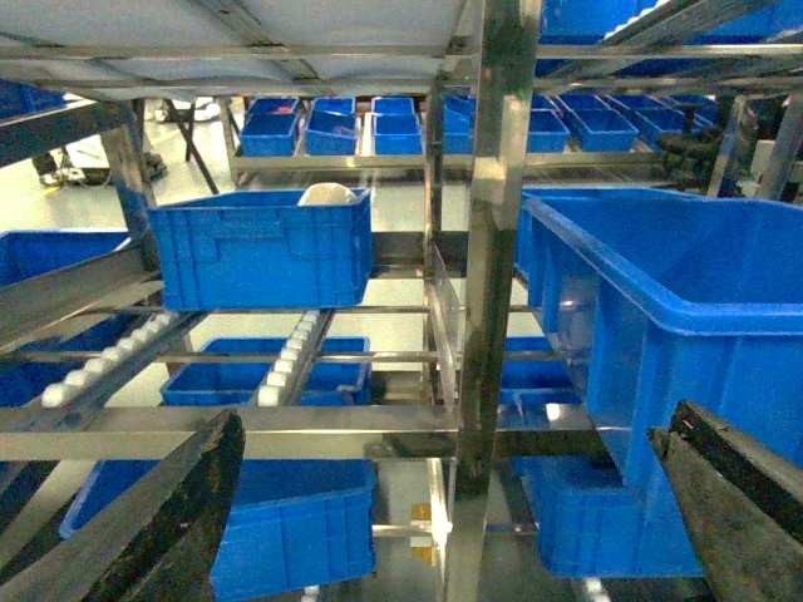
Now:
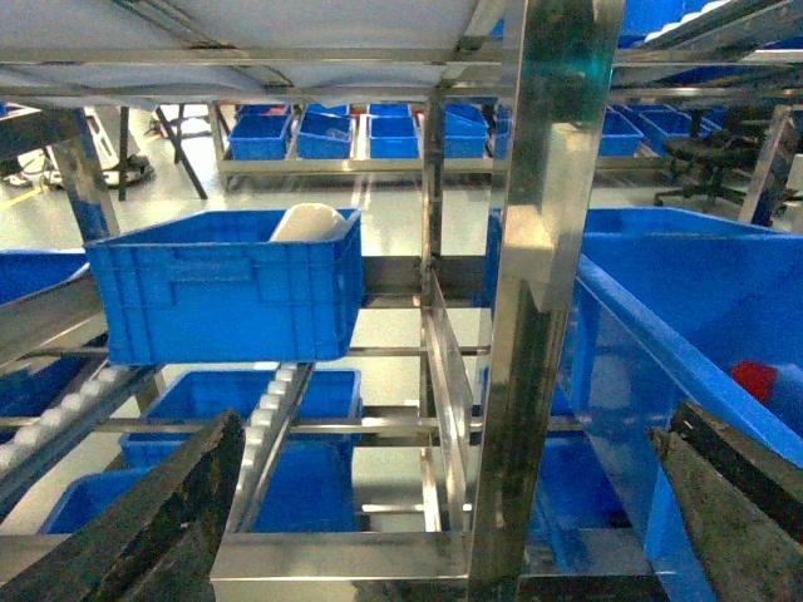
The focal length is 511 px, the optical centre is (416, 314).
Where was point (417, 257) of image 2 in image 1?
[420, 233]
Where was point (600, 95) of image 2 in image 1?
[531, 69]
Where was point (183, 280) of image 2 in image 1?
[227, 237]
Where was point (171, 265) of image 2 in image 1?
[217, 225]
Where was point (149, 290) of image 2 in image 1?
[199, 246]
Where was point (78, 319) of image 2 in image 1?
[129, 281]
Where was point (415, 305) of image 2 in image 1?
[419, 276]
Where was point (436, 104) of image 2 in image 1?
[436, 95]
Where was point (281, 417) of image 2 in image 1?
[309, 346]
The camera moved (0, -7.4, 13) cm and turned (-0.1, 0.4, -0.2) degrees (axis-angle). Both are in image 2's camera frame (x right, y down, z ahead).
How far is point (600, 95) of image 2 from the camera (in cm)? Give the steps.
Same point in image 1: (531, 69)
Lens distortion: small
Without the rotation = (531, 69) rotated by (0.1, -0.4, 0.2) degrees = (528, 69)
Disparity in x = 528 - 600 = -72 px
Pixels from centre = 528 - 416 = 112 px
Depth = (focal length * move right - pixels from centre * move ahead) / disparity = (511 * 0 - 112 * 13) / (-72) = (0 - 1456) / (-72) = -1456 / (-72) = 20.2 cm
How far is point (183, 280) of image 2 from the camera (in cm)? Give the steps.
Same point in image 1: (227, 237)
Lens distortion: small
Without the rotation = (227, 237) rotated by (0.1, -0.4, 0.2) degrees = (223, 235)
Disparity in y = 235 - 280 = -45 px
Pixels from centre = 235 - 314 = -79 px
Depth = (focal length * move down - pixels from centre * move ahead) / disparity = (511 * (-7.4) - (-79) * 13) / (-45) = (-3781.4 - (-1027)) / (-45) = -2754.4 / (-45) = 61.2 cm
